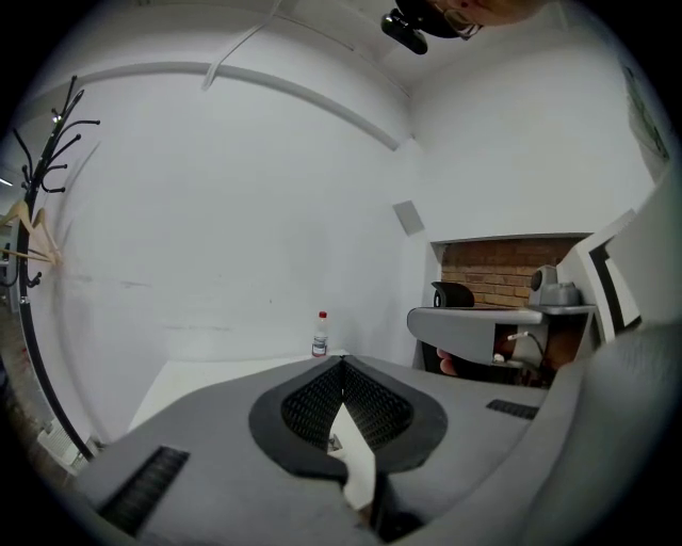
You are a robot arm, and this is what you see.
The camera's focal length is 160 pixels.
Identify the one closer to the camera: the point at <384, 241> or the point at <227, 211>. point at <227, 211>
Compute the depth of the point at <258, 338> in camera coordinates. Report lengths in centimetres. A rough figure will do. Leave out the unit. 61
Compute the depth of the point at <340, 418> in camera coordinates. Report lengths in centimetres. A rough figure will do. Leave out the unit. 36
